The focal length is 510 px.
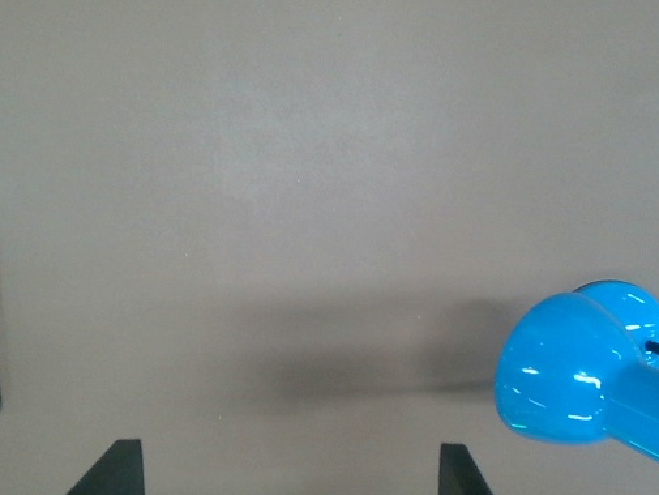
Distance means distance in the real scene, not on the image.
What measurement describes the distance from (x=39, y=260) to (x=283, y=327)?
281 millimetres

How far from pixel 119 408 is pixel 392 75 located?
481mm

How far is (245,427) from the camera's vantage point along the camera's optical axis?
1.888 feet

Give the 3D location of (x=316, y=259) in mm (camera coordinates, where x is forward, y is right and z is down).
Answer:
(559, -14, 13)

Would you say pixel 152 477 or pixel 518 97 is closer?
pixel 518 97

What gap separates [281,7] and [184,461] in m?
0.517

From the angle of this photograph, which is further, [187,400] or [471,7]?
[187,400]

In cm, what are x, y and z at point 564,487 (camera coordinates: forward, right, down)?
(58.5, 28.0, 28.6)

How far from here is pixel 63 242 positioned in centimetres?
55.5

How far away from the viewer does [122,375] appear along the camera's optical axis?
56.9cm

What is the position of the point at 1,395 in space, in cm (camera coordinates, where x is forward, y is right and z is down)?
(57.0, -37.8, 17.0)

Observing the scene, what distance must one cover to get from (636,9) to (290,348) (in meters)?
0.517

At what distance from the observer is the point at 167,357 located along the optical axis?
568 millimetres

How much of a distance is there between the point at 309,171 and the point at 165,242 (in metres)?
0.177

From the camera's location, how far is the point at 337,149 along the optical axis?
548mm

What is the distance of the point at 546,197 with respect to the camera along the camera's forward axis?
0.555m

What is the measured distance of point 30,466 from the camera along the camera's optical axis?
0.578 meters

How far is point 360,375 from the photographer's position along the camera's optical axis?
57.1 cm

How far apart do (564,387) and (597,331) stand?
0.047m

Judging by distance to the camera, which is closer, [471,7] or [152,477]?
[471,7]

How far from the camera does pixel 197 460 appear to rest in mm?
578
